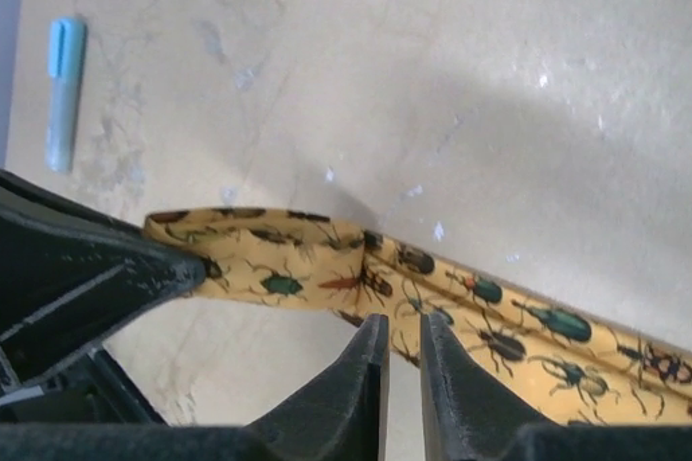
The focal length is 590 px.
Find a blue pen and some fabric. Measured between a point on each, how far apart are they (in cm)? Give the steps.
Blue pen: pixel (69, 27), depth ≈ 42.3 cm
Fabric: pixel (290, 258), depth ≈ 25.1 cm
Gap in the image plane ≈ 26.2 cm
Depth gap = 42.3 - 25.1 = 17.2 cm
Total distance = √(gap in the image plane² + depth gap²) = √(26.2² + 17.2²) = 31.3 cm
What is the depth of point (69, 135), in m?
0.458
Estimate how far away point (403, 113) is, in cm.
26.1
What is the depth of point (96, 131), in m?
0.436
